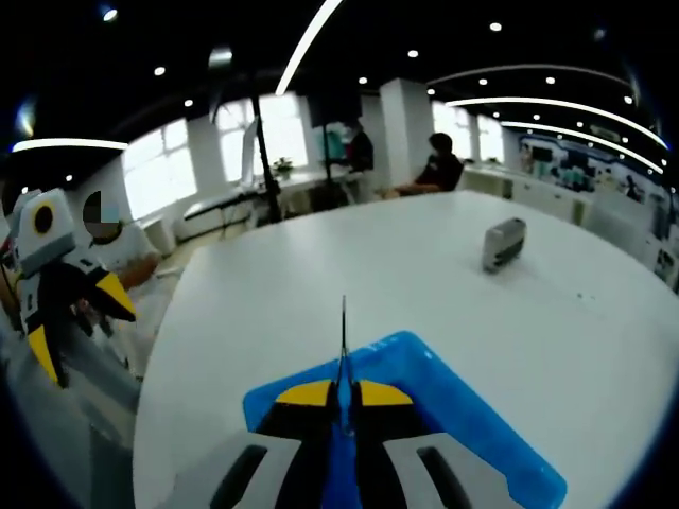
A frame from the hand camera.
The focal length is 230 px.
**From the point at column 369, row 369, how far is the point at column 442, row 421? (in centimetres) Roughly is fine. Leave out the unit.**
7

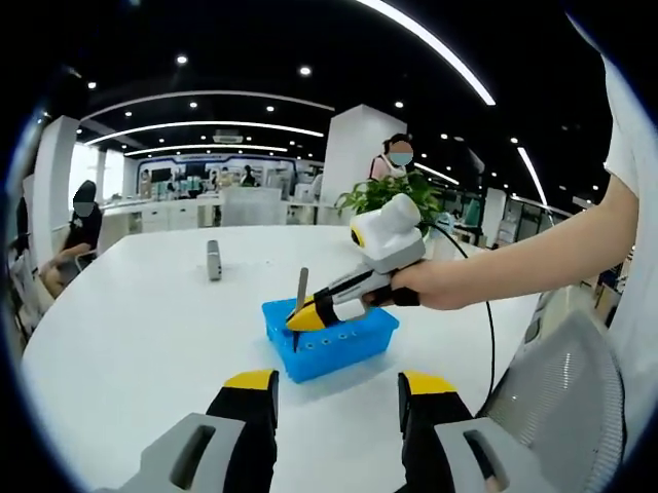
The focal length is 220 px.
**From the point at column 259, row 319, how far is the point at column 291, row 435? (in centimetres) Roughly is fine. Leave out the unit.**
22

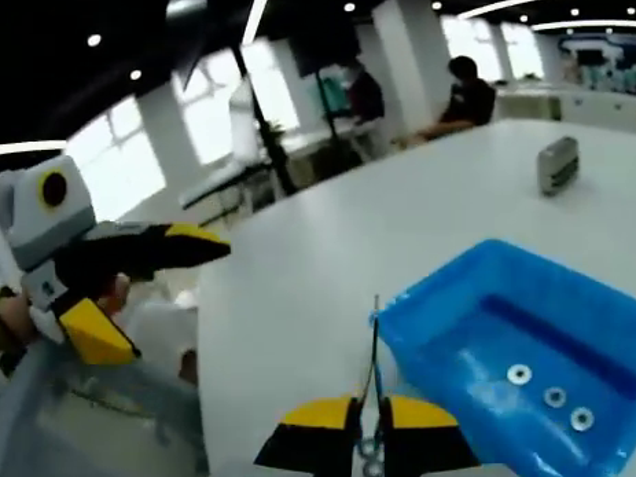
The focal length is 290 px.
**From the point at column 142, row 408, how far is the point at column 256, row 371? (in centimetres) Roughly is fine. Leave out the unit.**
12

